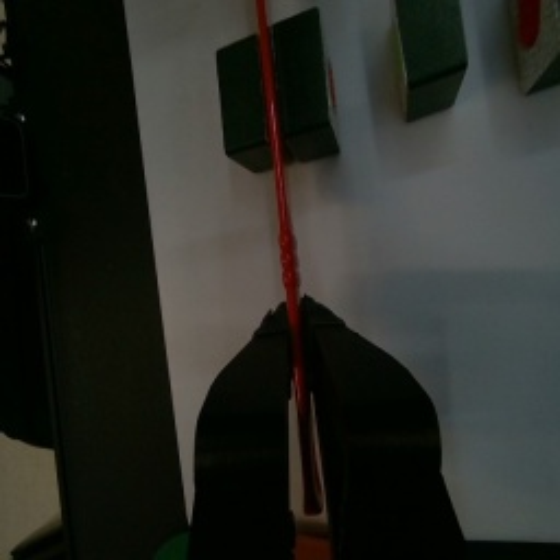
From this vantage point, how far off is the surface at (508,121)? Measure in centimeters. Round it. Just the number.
15

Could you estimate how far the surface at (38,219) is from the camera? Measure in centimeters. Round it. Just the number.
25

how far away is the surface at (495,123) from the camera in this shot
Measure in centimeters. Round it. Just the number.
15

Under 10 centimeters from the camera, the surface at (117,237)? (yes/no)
no

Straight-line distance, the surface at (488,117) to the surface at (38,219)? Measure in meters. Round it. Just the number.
0.29

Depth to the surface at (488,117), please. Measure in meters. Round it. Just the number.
0.15

